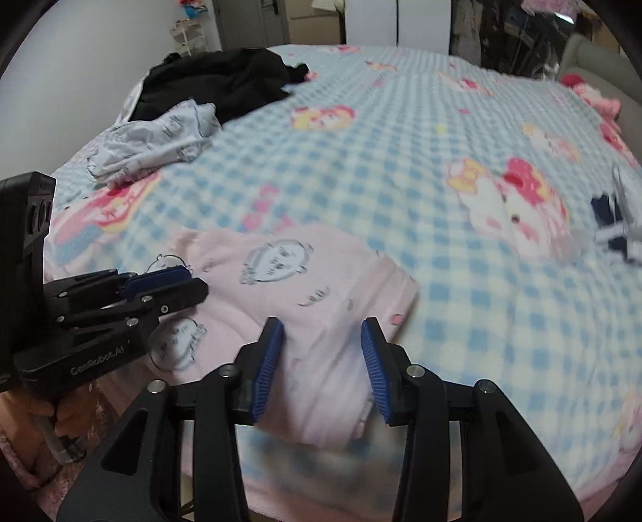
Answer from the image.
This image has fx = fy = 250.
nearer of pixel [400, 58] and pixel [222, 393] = pixel [222, 393]
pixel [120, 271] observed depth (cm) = 20.7
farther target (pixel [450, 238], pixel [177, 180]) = pixel [177, 180]
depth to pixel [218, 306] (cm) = 15.5
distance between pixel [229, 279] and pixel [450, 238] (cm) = 18.2
